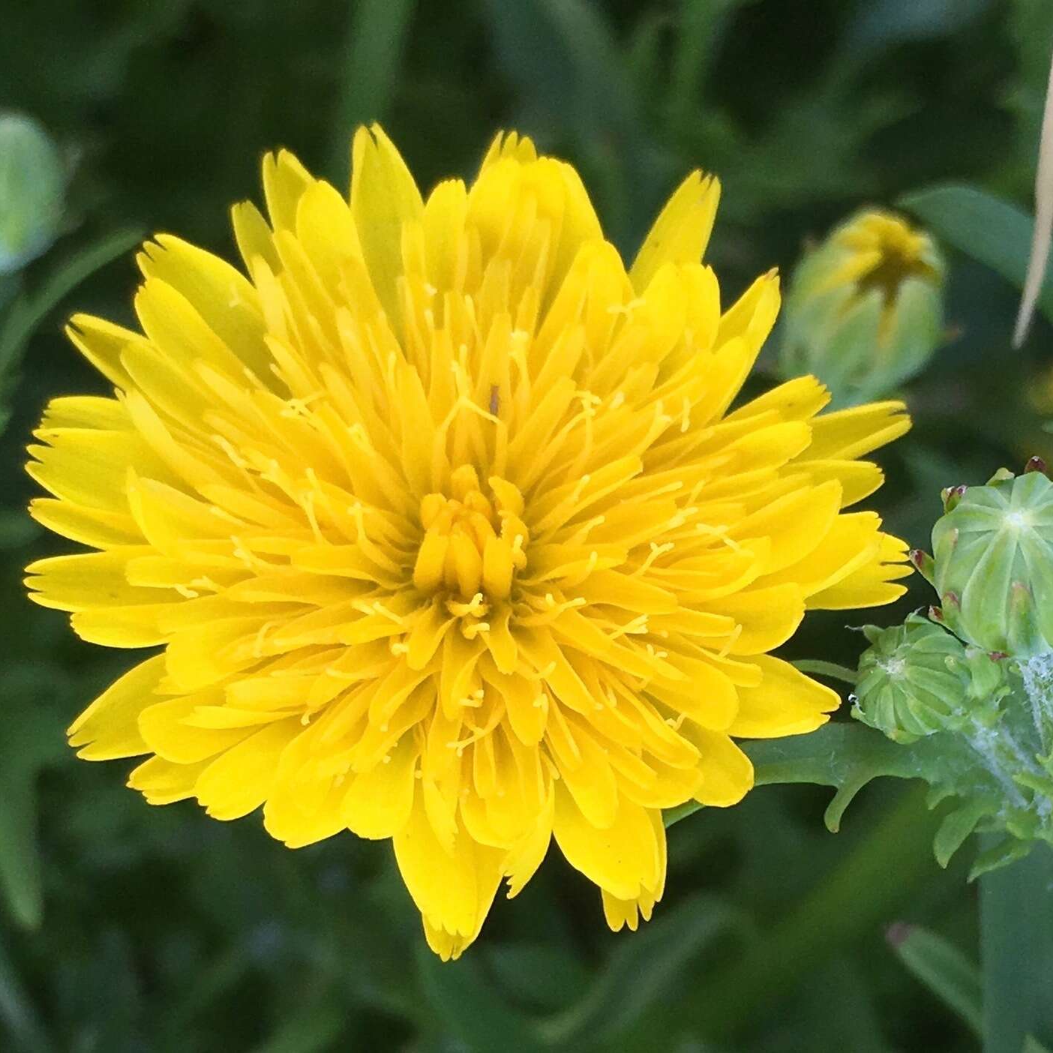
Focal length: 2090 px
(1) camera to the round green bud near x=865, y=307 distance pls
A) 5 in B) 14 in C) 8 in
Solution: A
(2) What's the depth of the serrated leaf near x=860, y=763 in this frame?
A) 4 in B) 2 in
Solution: A
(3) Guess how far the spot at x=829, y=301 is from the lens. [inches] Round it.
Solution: 5 in
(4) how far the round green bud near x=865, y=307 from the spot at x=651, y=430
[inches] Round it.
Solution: 1 in
